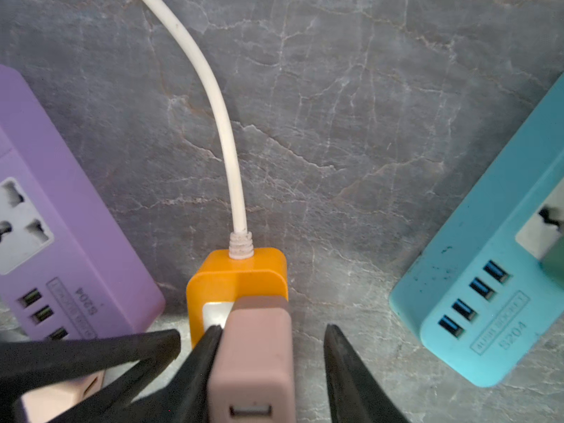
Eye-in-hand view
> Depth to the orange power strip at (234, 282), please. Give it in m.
0.113 m
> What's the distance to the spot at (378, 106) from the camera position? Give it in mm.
132 mm
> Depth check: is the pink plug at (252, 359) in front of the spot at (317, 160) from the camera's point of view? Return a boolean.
true
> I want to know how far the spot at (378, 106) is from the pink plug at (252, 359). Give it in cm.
12.8 cm
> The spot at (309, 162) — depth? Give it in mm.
136 mm
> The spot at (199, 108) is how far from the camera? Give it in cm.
13.0 cm
